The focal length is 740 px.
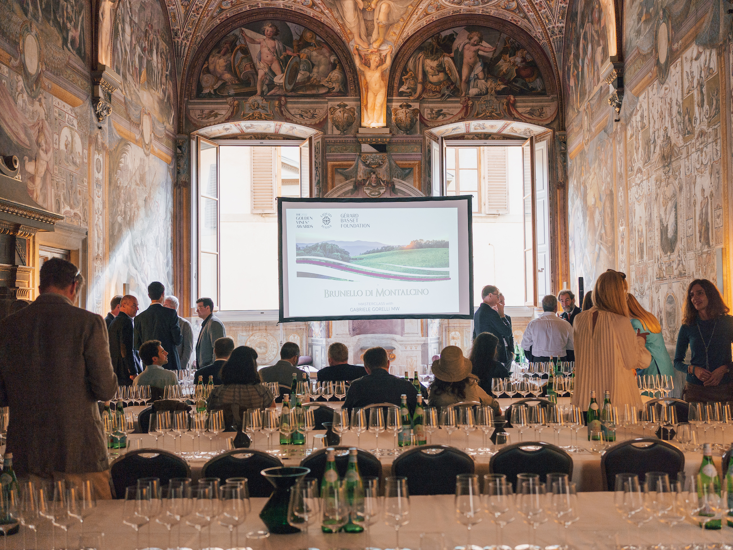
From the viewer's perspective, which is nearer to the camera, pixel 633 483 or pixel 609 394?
pixel 633 483

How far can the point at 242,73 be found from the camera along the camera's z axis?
1435 cm

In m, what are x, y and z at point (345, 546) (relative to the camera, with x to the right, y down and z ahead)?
(-0.07, 0.93, 2.54)

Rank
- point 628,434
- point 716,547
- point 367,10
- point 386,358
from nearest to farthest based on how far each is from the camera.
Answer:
point 716,547 → point 628,434 → point 386,358 → point 367,10

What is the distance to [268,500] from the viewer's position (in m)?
2.79

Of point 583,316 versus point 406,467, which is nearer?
point 406,467

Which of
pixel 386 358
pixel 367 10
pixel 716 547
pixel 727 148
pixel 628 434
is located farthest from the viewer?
pixel 367 10

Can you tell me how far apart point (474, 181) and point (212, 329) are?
35.7 ft

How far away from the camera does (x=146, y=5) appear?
12739 mm

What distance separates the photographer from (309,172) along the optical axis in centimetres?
1439

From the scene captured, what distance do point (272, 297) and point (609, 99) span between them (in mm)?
11826

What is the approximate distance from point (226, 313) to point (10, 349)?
1072 centimetres

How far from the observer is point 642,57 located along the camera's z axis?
10.0 metres

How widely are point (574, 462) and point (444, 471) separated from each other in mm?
821

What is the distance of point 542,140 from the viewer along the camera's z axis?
14.5m

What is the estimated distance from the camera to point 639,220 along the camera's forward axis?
1010cm

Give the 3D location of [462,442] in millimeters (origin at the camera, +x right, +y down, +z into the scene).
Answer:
(602, 1046, 4624)

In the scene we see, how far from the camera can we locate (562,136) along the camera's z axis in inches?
558

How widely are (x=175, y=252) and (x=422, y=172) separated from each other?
497 cm

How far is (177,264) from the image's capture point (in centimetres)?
1420

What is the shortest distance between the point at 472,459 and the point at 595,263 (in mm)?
9317

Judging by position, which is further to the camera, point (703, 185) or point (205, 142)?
point (205, 142)

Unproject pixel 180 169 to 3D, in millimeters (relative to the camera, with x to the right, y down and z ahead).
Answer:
(-3537, -2013, 14203)
